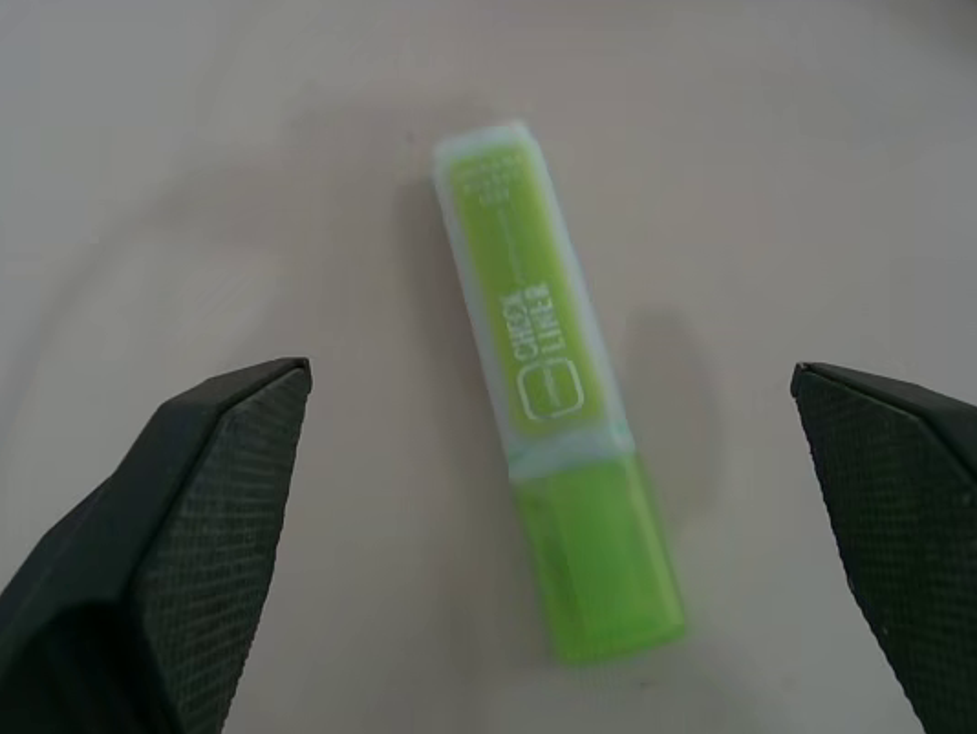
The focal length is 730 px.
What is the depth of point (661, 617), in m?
0.112
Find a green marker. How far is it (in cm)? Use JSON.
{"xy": [555, 462], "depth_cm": 12.4}
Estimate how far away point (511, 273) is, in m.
0.138
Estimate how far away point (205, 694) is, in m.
0.067
